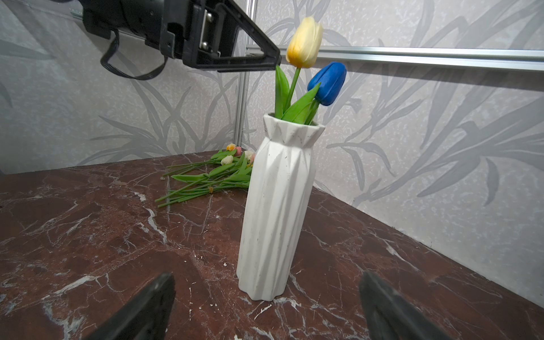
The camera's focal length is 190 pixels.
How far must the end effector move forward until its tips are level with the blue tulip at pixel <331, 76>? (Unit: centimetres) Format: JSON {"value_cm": 15.8}
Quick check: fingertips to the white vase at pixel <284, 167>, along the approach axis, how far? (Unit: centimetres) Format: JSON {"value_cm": 12.5}
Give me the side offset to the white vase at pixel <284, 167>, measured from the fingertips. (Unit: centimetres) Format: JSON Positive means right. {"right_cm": 2.3}
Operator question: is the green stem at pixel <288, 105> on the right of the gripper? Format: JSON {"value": true}
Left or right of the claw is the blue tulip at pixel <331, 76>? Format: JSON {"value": "right"}
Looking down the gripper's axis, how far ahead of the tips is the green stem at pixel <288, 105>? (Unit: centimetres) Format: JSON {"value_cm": 15.8}
